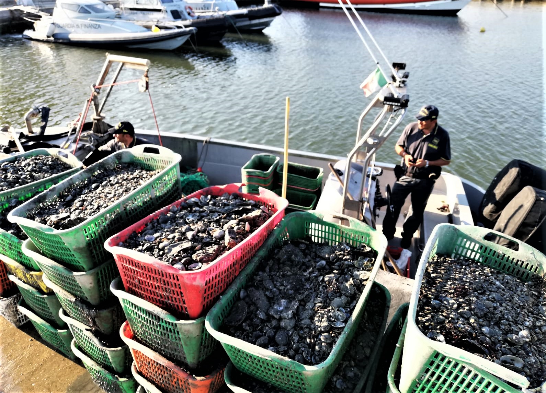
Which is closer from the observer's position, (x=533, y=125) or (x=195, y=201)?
(x=195, y=201)

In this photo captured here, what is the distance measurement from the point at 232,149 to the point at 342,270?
3.48 metres

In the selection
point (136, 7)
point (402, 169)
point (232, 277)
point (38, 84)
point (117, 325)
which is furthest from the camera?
point (136, 7)

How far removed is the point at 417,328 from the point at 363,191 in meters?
2.13

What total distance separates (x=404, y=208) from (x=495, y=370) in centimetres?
344

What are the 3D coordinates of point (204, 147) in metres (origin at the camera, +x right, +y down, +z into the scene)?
(-1.04, -0.74, 5.38)

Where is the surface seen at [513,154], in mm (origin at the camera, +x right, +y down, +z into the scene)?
(5875, -1036, 8672)

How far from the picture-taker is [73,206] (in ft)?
8.71

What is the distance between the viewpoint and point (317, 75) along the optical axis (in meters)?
13.7

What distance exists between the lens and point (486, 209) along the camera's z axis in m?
3.86

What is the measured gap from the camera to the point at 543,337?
1.74m

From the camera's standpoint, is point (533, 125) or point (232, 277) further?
point (533, 125)

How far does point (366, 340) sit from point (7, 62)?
65.0ft

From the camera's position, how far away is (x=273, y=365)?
5.66 ft

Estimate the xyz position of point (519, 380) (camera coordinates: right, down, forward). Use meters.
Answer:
(0.91, 0.68, 1.30)

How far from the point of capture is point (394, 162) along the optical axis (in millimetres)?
8281

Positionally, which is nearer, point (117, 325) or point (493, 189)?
point (117, 325)

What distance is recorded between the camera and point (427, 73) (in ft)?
44.8

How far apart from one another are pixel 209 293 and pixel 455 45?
20389 millimetres

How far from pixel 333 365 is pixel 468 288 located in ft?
2.92

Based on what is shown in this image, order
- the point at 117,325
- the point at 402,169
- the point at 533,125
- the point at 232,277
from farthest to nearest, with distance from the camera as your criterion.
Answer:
the point at 533,125, the point at 402,169, the point at 117,325, the point at 232,277

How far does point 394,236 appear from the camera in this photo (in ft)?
13.8

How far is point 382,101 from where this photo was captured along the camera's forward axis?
117 inches
